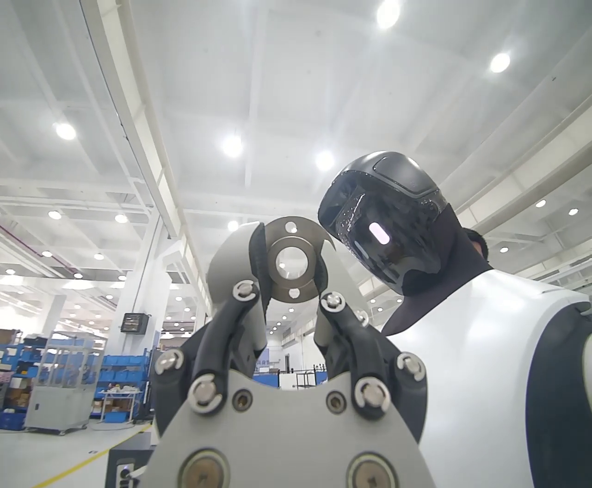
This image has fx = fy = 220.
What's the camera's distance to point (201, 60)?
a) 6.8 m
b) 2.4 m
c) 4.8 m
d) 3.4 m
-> d) 3.4 m
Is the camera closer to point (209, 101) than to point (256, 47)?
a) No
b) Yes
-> a) No
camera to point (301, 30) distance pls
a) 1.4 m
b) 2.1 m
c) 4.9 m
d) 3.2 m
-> d) 3.2 m
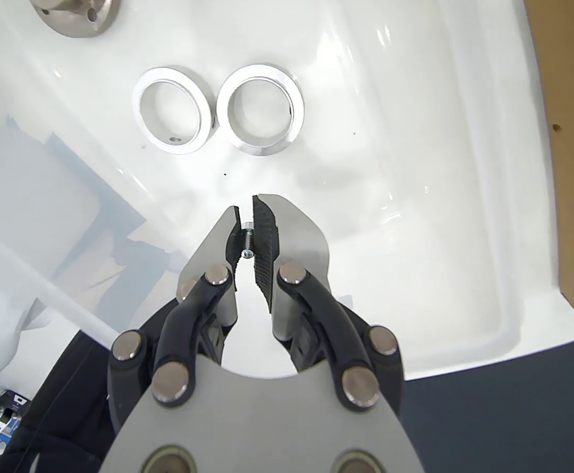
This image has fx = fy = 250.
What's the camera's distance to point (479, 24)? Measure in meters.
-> 0.1 m
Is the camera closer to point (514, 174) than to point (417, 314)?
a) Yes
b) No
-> a) Yes
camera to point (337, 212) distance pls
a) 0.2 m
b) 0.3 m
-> a) 0.2 m
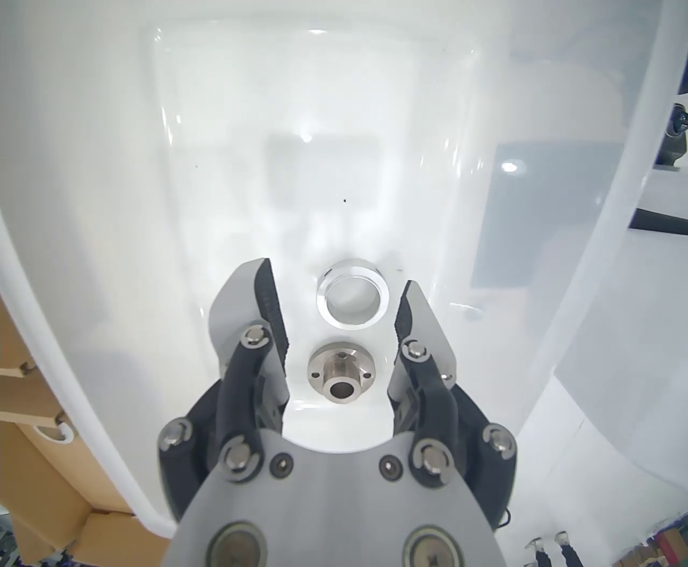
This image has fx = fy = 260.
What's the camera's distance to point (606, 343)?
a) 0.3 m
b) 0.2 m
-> b) 0.2 m
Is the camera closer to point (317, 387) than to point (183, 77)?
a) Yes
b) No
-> b) No
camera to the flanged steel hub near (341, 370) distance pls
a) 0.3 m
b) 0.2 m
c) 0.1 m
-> b) 0.2 m
